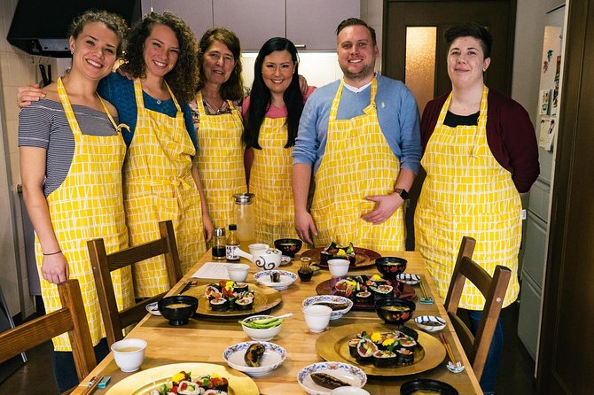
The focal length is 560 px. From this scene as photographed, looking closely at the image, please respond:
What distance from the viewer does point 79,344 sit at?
1321 mm

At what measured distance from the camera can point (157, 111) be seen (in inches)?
89.6

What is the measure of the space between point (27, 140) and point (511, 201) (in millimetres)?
1766

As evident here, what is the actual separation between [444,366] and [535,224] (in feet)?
6.88

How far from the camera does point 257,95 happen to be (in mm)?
2721

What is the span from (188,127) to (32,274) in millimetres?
1845

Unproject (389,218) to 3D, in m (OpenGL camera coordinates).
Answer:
(0.40, -0.09, -2.38)

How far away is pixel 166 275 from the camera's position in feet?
7.45

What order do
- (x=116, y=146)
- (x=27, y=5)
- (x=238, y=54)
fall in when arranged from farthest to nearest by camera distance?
(x=27, y=5)
(x=238, y=54)
(x=116, y=146)

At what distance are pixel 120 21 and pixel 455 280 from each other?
1.55 meters

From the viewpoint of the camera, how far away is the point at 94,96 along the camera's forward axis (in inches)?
82.5

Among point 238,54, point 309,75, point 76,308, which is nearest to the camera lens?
point 76,308

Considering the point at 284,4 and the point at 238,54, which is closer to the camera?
the point at 238,54

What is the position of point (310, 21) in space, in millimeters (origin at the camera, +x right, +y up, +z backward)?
(91, 1161, -3684)

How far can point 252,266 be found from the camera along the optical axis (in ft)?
6.41

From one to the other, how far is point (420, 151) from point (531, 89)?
2.16 meters

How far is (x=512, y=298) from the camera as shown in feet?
7.11

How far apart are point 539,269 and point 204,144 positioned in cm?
183

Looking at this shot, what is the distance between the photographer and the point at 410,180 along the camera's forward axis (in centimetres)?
238

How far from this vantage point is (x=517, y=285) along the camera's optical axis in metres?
2.21

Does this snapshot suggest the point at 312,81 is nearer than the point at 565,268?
No

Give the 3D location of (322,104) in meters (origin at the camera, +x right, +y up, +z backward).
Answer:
(0.11, 0.41, -2.48)
